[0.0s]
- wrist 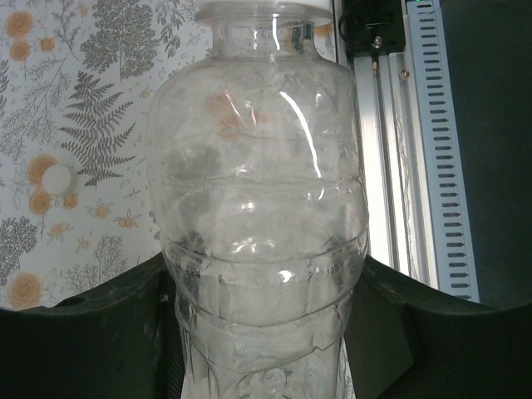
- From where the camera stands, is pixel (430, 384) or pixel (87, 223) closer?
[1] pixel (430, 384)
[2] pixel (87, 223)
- 1
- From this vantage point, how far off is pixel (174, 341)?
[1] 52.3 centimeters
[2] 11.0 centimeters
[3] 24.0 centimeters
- 2
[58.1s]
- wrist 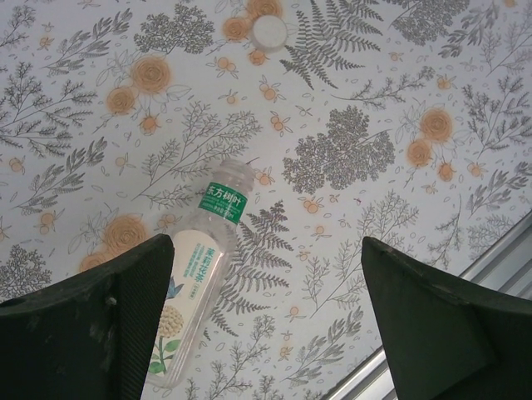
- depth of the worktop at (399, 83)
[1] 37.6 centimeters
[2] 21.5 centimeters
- 1
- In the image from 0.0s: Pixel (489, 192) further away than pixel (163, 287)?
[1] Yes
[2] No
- 1
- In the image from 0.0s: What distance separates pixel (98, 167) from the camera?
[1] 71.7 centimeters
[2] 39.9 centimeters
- 2
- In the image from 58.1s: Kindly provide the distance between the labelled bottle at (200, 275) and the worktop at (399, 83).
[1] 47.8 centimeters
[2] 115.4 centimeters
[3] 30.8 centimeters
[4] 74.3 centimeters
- 3
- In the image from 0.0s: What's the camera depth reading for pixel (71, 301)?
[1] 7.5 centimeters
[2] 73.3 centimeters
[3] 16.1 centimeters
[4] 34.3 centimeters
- 1
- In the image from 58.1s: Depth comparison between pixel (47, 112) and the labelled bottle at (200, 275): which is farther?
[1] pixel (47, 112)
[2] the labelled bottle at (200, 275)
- 1
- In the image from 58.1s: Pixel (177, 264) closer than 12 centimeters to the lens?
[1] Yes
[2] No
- 2
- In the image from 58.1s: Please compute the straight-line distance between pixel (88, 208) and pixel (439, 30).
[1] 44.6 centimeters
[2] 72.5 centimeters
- 1
